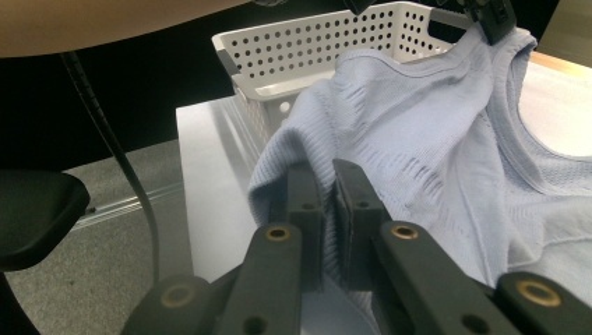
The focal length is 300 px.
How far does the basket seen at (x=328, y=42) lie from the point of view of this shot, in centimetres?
Around 44.0 centimetres.
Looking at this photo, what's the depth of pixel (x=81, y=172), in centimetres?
Around 151.6 centimetres.
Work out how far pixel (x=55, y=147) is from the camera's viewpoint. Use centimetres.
Around 129.3 centimetres.
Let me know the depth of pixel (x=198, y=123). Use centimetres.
Around 38.2 centimetres.
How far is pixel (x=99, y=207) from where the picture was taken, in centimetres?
Around 131.0 centimetres.
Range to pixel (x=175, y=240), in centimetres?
Around 113.2 centimetres.
